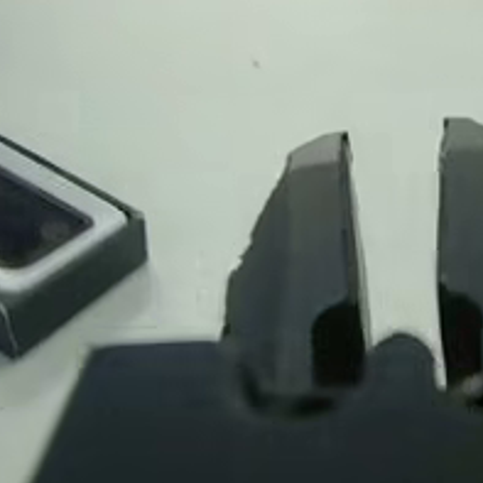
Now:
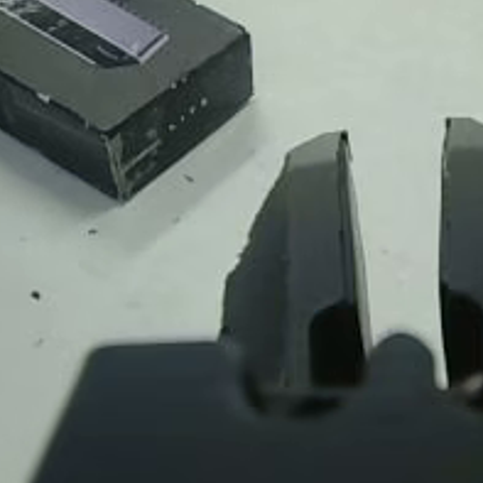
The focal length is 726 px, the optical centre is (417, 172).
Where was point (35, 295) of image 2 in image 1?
out of view
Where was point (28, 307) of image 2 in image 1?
out of view
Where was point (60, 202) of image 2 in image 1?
out of view
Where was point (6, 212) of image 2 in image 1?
out of view
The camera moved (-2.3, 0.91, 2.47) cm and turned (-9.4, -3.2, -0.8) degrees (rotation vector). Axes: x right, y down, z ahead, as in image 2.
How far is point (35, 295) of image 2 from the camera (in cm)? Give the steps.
Match in image 1: out of view, so can't triangulate
Depth by eye ≈ 17.5 cm
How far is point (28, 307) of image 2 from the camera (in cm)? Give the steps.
Match in image 1: out of view, so can't triangulate
Depth by eye ≈ 17.2 cm
